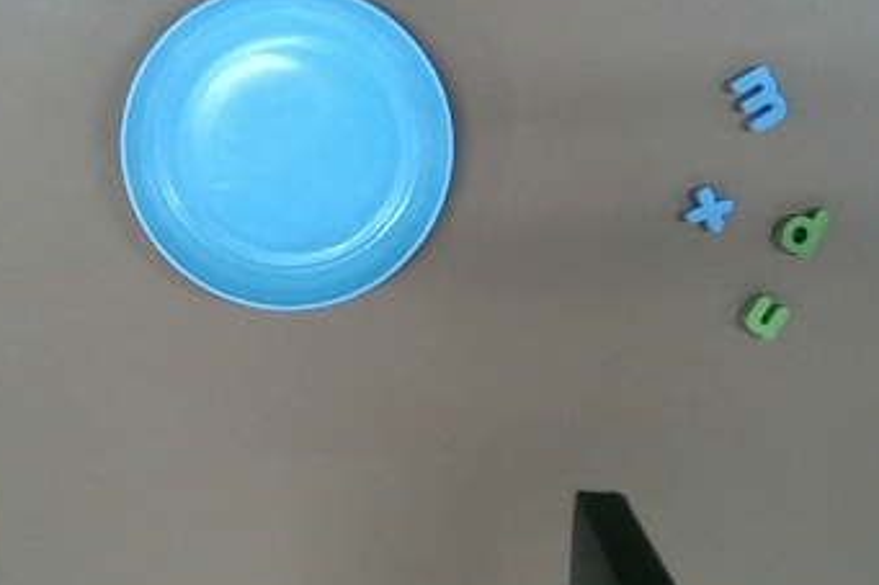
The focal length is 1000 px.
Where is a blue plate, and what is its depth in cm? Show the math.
Location: (287, 148)
Opposite edges: (119, 146), (454, 146)
Span in the image = 454 - 119 = 335 px
Physical span ≈ 20.2 cm
Depth = focal length × physical span / span in the image = 1000 × 20.2 / 335 = 60.3 cm
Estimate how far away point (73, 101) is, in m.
0.621
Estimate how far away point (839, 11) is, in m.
0.619
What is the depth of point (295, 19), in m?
0.604
